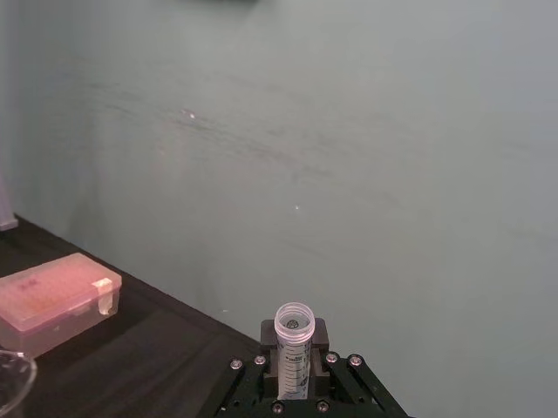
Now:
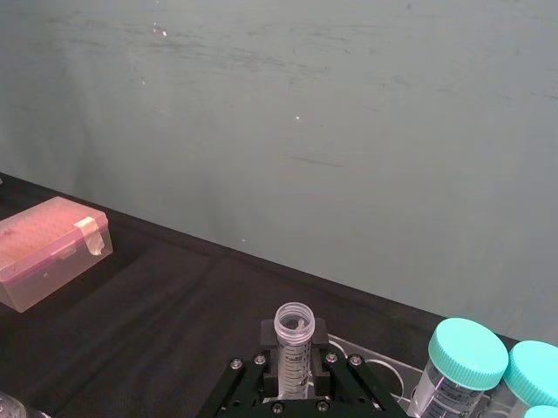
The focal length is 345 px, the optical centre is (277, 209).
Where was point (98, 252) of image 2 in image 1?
[106, 312]
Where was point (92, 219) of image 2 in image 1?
[110, 281]
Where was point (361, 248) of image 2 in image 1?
[338, 337]
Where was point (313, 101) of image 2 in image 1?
[313, 196]
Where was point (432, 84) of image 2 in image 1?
[417, 202]
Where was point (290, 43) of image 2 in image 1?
[301, 146]
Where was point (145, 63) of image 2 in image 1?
[168, 136]
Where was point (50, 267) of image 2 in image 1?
[63, 322]
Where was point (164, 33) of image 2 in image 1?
[192, 115]
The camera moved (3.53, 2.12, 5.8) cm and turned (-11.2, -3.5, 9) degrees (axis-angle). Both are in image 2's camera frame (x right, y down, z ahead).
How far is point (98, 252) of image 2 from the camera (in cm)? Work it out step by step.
Match in image 1: (106, 312)
Lens distortion: small
Corrected for the turn = (106, 312) rotated by (11.2, 3.5, -9) degrees = (150, 262)
Parallax in x = 150 - 98 = 52 px
Pixels from centre = 150 - 277 = -127 px
Depth = (focal length * move right - pixels from centre * move ahead) / parallax = (345 * 3.53 - (-127) * 5.8) / 52 = (1217.85 - (-736.6)) / 52 = 1954.45 / 52 = 37.6 cm
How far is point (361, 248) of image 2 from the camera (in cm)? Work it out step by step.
Match in image 1: (338, 337)
Lens distortion: small
Corrected for the turn = (338, 337) rotated by (11.2, 3.5, -9) degrees = (370, 254)
Parallax in x = 370 - 361 = 9 px, too small to triangulate
Depth by eye ~ 75.1 cm
